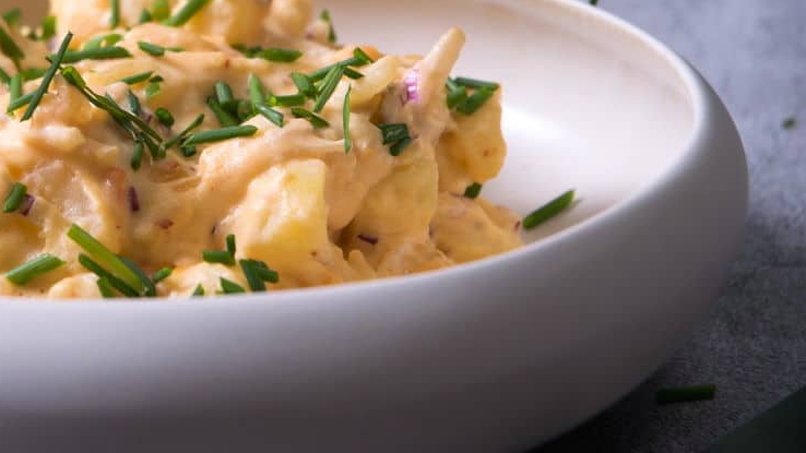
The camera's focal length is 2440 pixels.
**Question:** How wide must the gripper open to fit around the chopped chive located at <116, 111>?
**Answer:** 0.1 in

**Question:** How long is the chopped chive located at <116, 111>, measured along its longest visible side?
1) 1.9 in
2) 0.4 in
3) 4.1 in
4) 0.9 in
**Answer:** 4

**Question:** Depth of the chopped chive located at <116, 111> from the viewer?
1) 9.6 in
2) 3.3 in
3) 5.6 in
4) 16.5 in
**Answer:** 4

